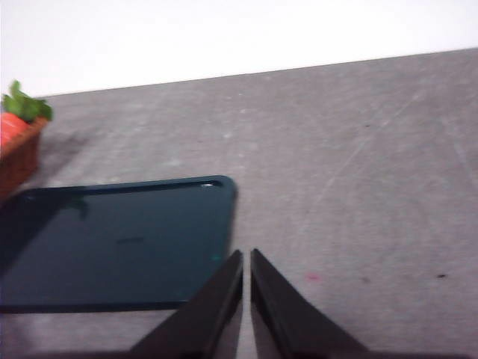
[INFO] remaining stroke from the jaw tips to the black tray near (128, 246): 16 cm
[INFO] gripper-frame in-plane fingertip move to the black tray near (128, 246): 10 cm left, 9 cm down
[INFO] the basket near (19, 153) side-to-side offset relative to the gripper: 27 cm left
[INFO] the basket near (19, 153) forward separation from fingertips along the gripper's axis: 28 cm
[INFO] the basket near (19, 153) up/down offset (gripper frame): 4 cm down
